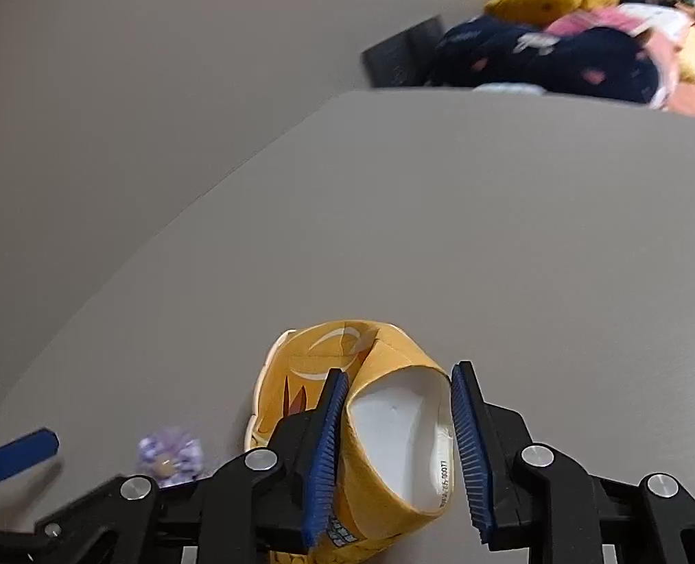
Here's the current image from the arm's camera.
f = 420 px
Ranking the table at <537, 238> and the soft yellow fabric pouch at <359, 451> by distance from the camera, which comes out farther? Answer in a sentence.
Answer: Of the table at <537, 238> and the soft yellow fabric pouch at <359, 451>, the more distant from the viewpoint is the table.
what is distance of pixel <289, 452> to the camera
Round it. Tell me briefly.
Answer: The distance between the lens and pixel <289, 452> is 9 centimetres.
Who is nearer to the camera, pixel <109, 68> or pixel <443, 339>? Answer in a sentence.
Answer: Of pixel <109, 68> and pixel <443, 339>, nearest the camera position is pixel <443, 339>.
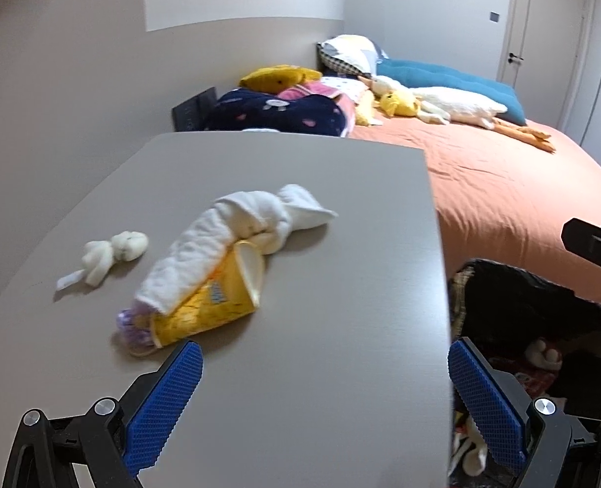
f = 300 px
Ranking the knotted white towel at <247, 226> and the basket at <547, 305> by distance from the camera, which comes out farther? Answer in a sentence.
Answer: Of the knotted white towel at <247, 226> and the basket at <547, 305>, the more distant from the viewpoint is the basket.
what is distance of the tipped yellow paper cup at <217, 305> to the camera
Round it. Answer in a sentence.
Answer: The distance between the lens and the tipped yellow paper cup at <217, 305> is 19 centimetres.
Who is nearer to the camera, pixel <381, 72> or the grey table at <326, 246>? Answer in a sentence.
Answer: Of pixel <381, 72> and the grey table at <326, 246>, nearest the camera position is the grey table at <326, 246>.
